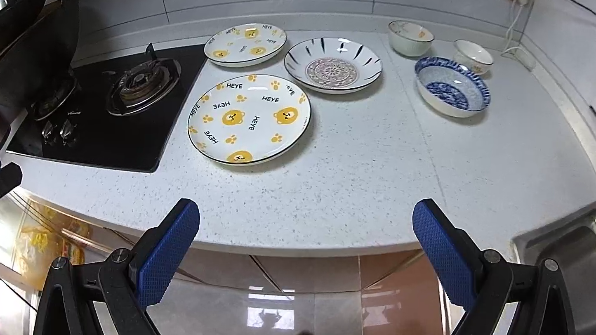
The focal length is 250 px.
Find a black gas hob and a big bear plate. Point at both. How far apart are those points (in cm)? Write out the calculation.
Black gas hob: pixel (108, 114), depth ≈ 40.8 cm
Big bear plate: pixel (248, 119), depth ≈ 38.4 cm
Gap across the image ≈ 31.7 cm
Depth gap = 40.8 − 38.4 = 2.4 cm
Total distance = √(gap across the image² + depth gap²) = √(31.7² + 2.4²) = 31.8 cm
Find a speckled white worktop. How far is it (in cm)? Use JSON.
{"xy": [342, 188], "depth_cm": 31.0}
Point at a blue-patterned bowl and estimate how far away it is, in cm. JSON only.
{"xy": [452, 92], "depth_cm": 43.4}
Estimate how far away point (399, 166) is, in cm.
33.0
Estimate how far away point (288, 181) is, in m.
0.319
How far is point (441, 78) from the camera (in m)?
0.453
